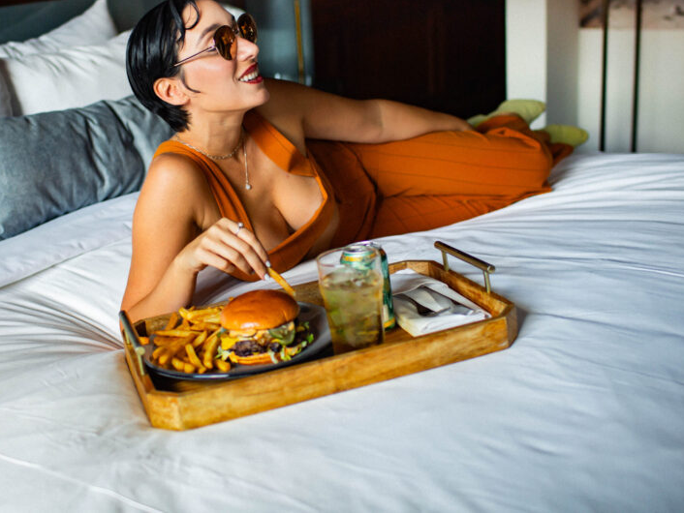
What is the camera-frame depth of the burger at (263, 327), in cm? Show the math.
Edges: (222, 327), (307, 327)
Actual size parallel to the image plane ≈ 11.3 cm
Size in the image = 307 - 222 = 85 px
Focal length ≈ 850 px
Depth = focal length × actual size / size in the image = 850 × 11.3 / 85 = 113.0 cm
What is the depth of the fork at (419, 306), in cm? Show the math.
Edges: (394, 295), (446, 312)
Actual size parallel to the image plane ≈ 7.8 cm
Size in the image = √((446 - 394)² + (312 - 295)²) = 55 px
Depth = focal length × actual size / size in the image = 850 × 7.8 / 55 = 120.5 cm
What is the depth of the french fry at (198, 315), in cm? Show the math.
Edges: (178, 314), (220, 314)
Actual size parallel to the image plane ≈ 6.3 cm
Size in the image = 220 - 178 = 42 px
Depth = focal length × actual size / size in the image = 850 × 6.3 / 42 = 127.5 cm
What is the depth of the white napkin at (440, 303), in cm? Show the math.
Edges: (395, 313), (490, 314)
Actual size parallel to the image plane ≈ 13.7 cm
Size in the image = √((490 - 395)² + (314 - 313)²) = 95 px
Depth = focal length × actual size / size in the image = 850 × 13.7 / 95 = 122.6 cm
